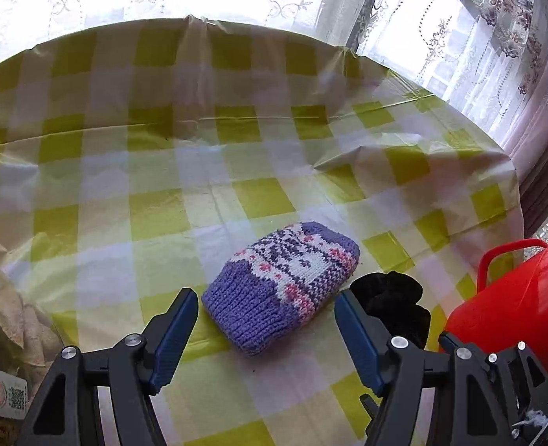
Of the spot at (178,383) and the spot at (175,59), the camera is closer to the spot at (178,383).
The spot at (229,334) appears at a camera distance of 13 centimeters.
The z-distance from the camera to the spot at (114,122) is 22 centimeters.
